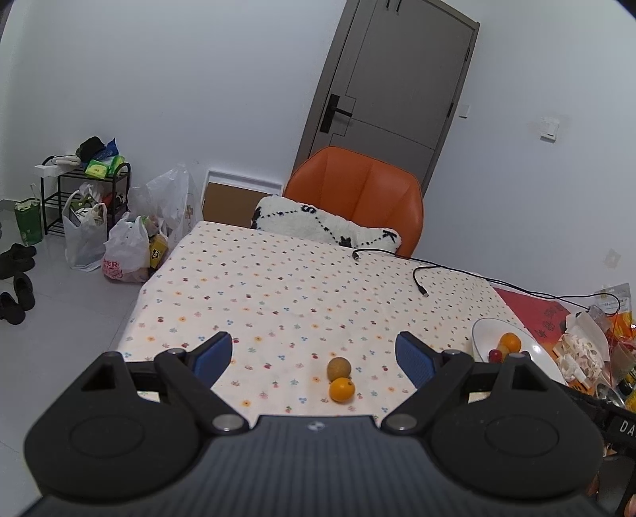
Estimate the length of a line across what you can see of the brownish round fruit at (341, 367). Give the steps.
Physical size ≈ 2.6 cm
Endpoints: (326, 371), (350, 365)
Size in pixels = √((350 - 326)² + (371 - 365)²) = 25 px
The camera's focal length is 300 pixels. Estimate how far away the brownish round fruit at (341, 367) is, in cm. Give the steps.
Distance from the camera = focal length × physical size / size in pixels = 300 × 2.6 / 25 = 31.2 cm
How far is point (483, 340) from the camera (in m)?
0.41
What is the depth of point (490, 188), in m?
1.28
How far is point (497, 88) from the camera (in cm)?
120.3
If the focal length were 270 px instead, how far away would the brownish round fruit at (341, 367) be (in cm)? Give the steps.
Distance from the camera = focal length × physical size / size in pixels = 270 × 2.6 / 25 = 28.1 cm
